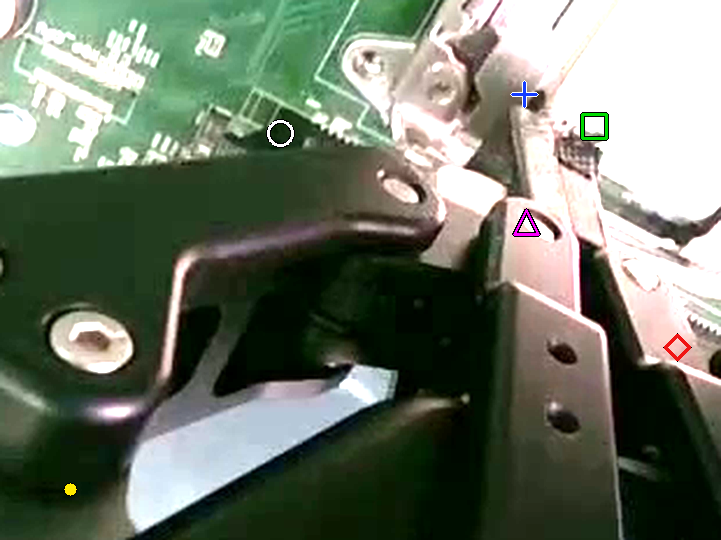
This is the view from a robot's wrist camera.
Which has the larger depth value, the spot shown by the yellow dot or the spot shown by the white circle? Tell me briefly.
I'd go with the spot shown by the white circle.

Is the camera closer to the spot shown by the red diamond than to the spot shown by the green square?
yes

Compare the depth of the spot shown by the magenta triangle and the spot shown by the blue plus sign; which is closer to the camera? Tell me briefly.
Pretty sure it's the spot shown by the magenta triangle.

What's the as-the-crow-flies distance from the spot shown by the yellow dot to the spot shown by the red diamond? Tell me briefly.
approx 7.0 cm

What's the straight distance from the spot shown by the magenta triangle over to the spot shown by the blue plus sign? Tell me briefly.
It's about 4.2 cm.

